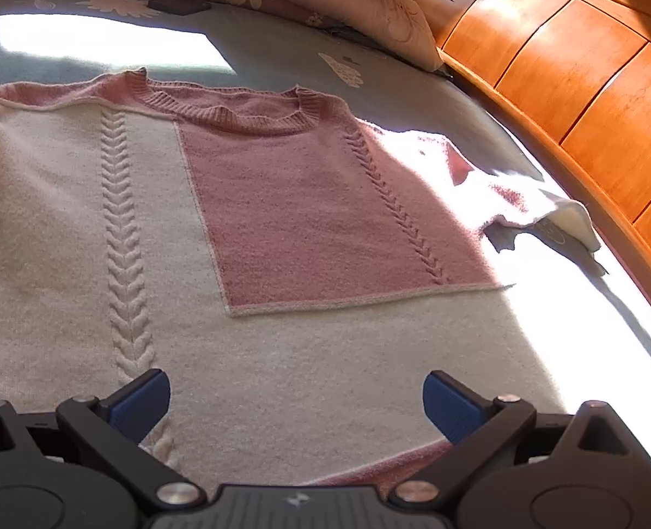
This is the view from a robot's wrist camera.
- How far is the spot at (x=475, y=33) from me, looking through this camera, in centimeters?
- 100.4 cm
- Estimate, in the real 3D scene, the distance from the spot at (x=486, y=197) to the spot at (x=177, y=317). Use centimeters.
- 40.9 cm
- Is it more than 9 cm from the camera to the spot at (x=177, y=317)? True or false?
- True
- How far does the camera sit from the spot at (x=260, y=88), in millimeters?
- 435 mm
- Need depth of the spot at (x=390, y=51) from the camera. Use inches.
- 36.3 in
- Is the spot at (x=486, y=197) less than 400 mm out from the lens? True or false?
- False
